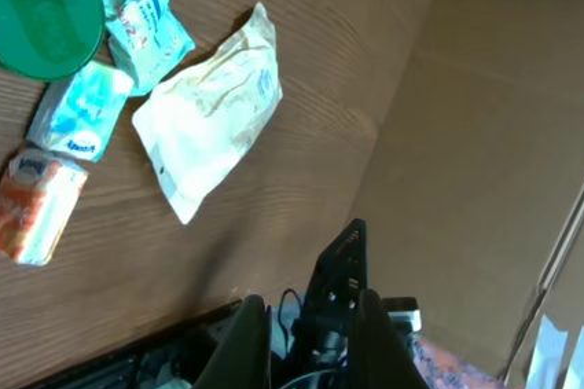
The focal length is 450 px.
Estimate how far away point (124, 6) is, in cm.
32.1
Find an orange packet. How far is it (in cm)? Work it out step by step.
Position in the image: (41, 180)
Edge pixels: (8, 255), (55, 155)
Apparent size = √((55 - 8)² + (255 - 155)²) = 110 px
True size ≈ 7.5 cm
Depth = focal length × true size / apparent size = 450 × 7.5 / 110 = 30.7 cm
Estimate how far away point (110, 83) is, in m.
0.341
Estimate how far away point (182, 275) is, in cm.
57.0
